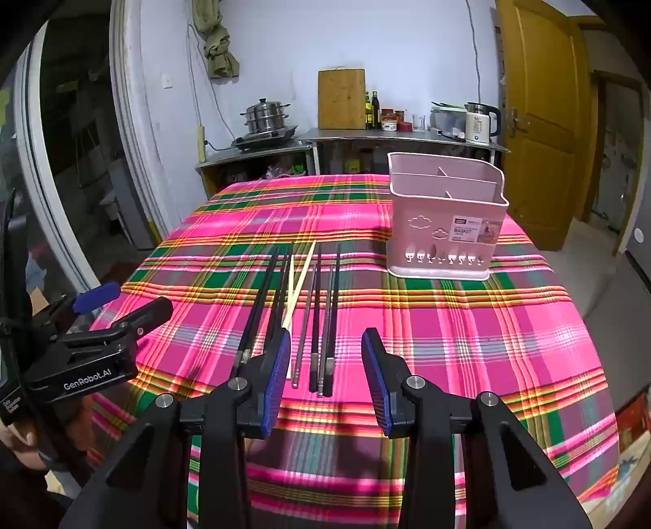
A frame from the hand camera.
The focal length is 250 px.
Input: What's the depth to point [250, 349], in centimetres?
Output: I'd say 24.8 centimetres.
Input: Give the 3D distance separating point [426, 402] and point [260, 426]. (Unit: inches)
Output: About 2.0 inches, straight-line.
